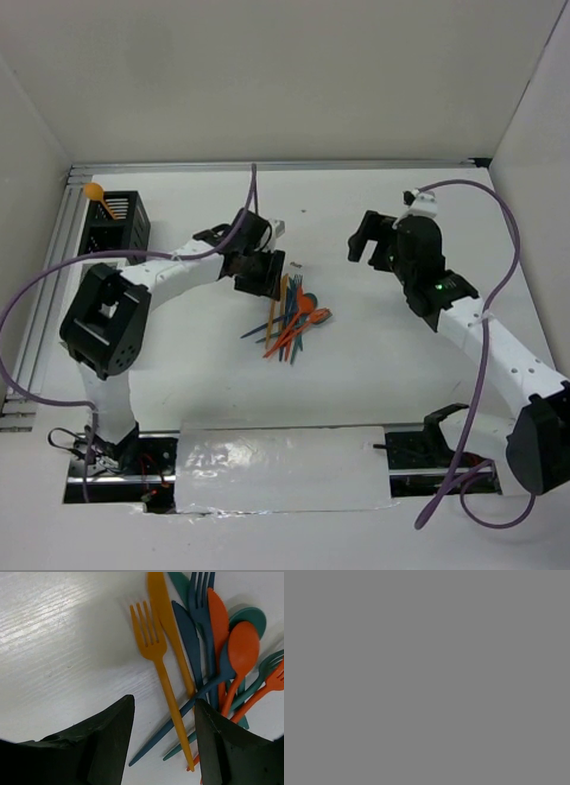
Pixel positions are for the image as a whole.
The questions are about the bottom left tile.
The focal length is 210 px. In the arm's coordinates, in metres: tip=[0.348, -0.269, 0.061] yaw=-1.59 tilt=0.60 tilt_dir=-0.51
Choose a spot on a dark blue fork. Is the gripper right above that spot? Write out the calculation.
Dark blue fork: pixel (203, 592)
Spot straight below the gripper: (151, 679)
Error right in the image ≈ 0.041 m
Error up in the image ≈ 0.073 m
Image right, in the arm's axes = (cos(yaw), sin(yaw)) = (cos(-1.59), sin(-1.59)) = (-0.019, -1.000)
Image up, in the arm's axes = (-sin(yaw), cos(yaw)) = (1.000, -0.019)
Move = error right · image right + error up · image up = 0.041 · (-0.019, -1.000) + 0.073 · (1.000, -0.019) = (0.072, -0.042) m
New position = tip + move = (0.348, -0.269) + (0.072, -0.042) = (0.420, -0.311) m
Distance to move = √(0.072² + (-0.042)²) = 0.083 m
Lined up (within 0.02 m)? 0.083 ≥ 0.02, so no
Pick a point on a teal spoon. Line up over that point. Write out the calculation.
Teal spoon: pixel (256, 615)
Spot straight below the gripper: (151, 679)
Error right in the image ≈ 0.089 m
Error up in the image ≈ 0.056 m
Image right, in the arm's axes = (cos(yaw), sin(yaw)) = (cos(-1.59), sin(-1.59)) = (-0.019, -1.000)
Image up, in the arm's axes = (-sin(yaw), cos(yaw)) = (1.000, -0.019)
Move = error right · image right + error up · image up = 0.089 · (-0.019, -1.000) + 0.056 · (1.000, -0.019) = (0.054, -0.090) m
New position = tip + move = (0.348, -0.269) + (0.054, -0.090) = (0.402, -0.359) m
Distance to move = √(0.054² + (-0.090)²) = 0.105 m
Lined up before moving (within 0.02 m)? 0.105 ≥ 0.02, so no
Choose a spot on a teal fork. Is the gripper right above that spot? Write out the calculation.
Teal fork: pixel (271, 660)
Spot straight below the gripper: (151, 679)
Error right in the image ≈ 0.110 m
Error up in the image ≈ 0.015 m
Image right, in the arm's axes = (cos(yaw), sin(yaw)) = (cos(-1.59), sin(-1.59)) = (-0.019, -1.000)
Image up, in the arm's axes = (-sin(yaw), cos(yaw)) = (1.000, -0.019)
Move = error right · image right + error up · image up = 0.110 · (-0.019, -1.000) + 0.015 · (1.000, -0.019) = (0.013, -0.110) m
New position = tip + move = (0.348, -0.269) + (0.013, -0.110) = (0.361, -0.379) m
Distance to move = √(0.013² + (-0.110)²) = 0.111 m
Lined up (within 0.02 m)? 0.111 ≥ 0.02, so no
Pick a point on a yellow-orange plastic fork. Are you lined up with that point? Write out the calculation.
Yellow-orange plastic fork: pixel (152, 648)
Spot straight below the gripper: (151, 679)
Error right in the image ≈ 0.000 m
Error up in the image ≈ 0.030 m
Image right, in the arm's axes = (cos(yaw), sin(yaw)) = (cos(-1.59), sin(-1.59)) = (-0.019, -1.000)
Image up, in the arm's axes = (-sin(yaw), cos(yaw)) = (1.000, -0.019)
Move = error right · image right + error up · image up = 0.000 · (-0.019, -1.000) + 0.030 · (1.000, -0.019) = (0.030, -0.001) m
New position = tip + move = (0.348, -0.269) + (0.030, -0.001) = (0.378, -0.270) m
Distance to move = √(0.030² + (-0.001)²) = 0.030 m
Lined up (within 0.02 m)? 0.030 ≥ 0.02, so no
